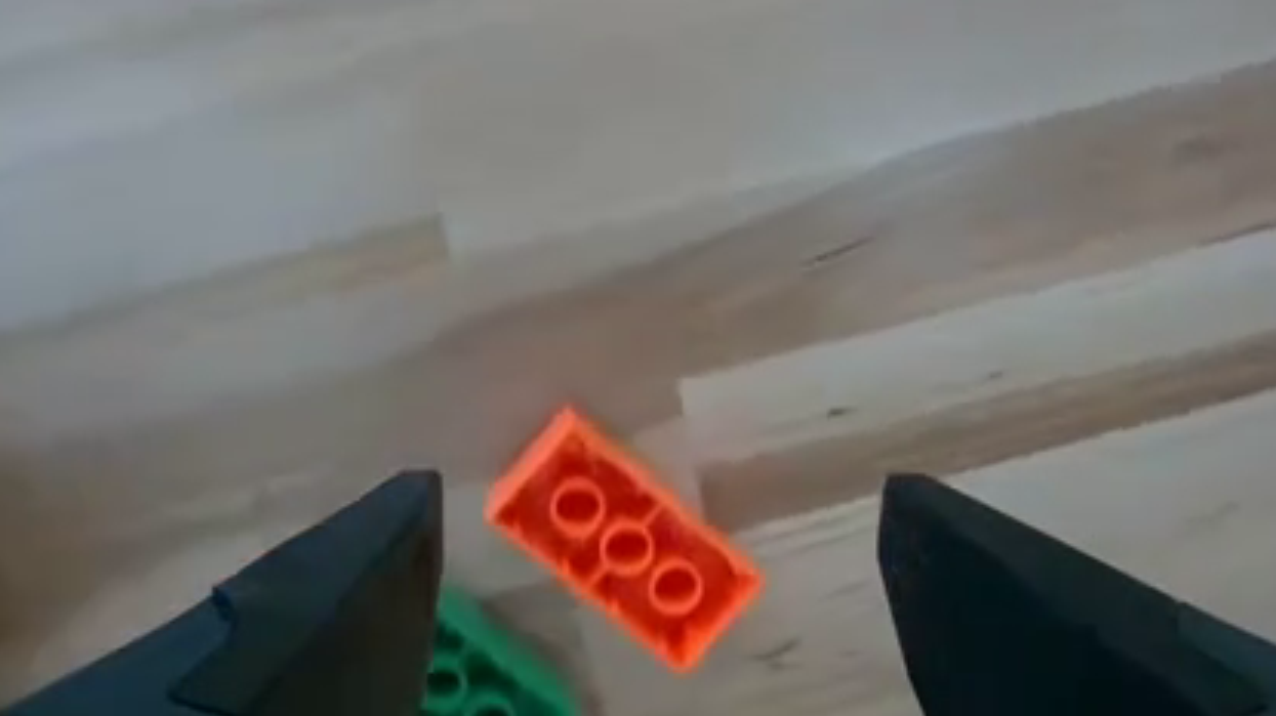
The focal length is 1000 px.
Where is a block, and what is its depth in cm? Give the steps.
Location: (585, 508)
Edges: (523, 458), (724, 626)
Size in pixels = sqrt((724 - 523)^2 + (626 - 458)^2) = 262 px
Physical size ≈ 6.7 cm
Depth = focal length * physical size / size in pixels = 1000 * 6.7 / 262 = 25.6 cm
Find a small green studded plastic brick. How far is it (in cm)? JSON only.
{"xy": [496, 714], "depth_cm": 25.9}
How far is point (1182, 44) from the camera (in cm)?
26.0
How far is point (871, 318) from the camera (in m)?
0.268
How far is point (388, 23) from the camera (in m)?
0.248
